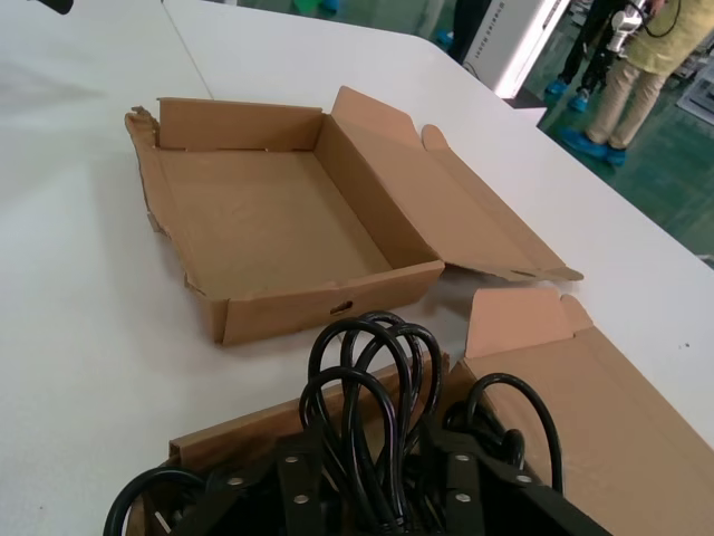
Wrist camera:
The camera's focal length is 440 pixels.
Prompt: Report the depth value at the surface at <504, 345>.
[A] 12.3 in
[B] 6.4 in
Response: [A] 12.3 in

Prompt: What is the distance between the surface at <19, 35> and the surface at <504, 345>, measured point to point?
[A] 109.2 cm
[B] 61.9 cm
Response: [B] 61.9 cm

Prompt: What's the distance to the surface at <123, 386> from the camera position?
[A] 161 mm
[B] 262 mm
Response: [B] 262 mm

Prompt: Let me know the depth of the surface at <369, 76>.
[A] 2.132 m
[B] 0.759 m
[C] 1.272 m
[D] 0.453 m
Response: [B] 0.759 m

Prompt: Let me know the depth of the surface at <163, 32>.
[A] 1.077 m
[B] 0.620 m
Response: [B] 0.620 m

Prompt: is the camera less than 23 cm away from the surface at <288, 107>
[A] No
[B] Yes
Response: [A] No

